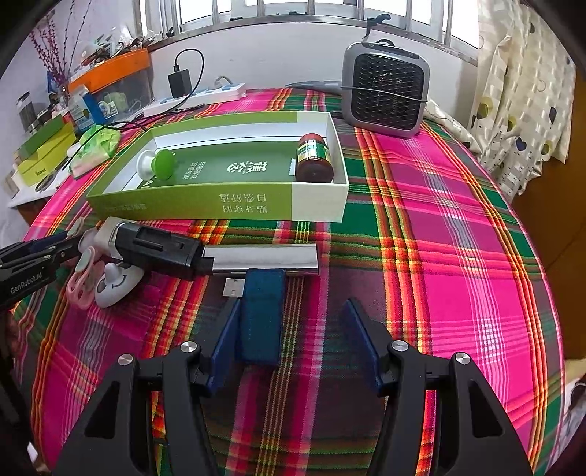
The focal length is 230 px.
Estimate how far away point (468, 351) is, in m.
0.098
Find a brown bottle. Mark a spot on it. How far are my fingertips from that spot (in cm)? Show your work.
Where the fingertips would meet: at (293, 308), depth ≈ 12.9 cm
Brown bottle: at (312, 161), depth ≈ 16.5 cm
Forward = object depth - fingertip depth = 16.5 - 12.9 = 3.6 cm
Right of the fingertips ≈ 1.5 cm
Down from the fingertips ≈ -10.1 cm
Total distance = √(forward² + right² + down²) = √(3.6² + 1.5² + (-10.1)²) = 10.8 cm
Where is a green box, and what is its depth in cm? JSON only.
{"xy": [219, 205], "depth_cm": 15.6}
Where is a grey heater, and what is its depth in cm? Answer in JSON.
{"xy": [385, 95], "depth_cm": 22.2}
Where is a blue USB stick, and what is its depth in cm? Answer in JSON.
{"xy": [261, 315], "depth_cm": 11.1}
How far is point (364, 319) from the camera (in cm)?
9.2
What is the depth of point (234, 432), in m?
0.081
